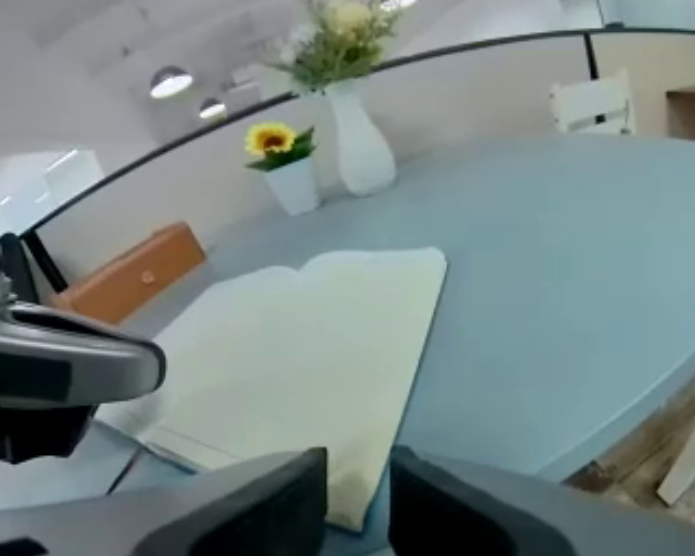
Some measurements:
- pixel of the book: (299, 356)
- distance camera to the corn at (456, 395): not in frame
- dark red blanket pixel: can't see any dark red blanket
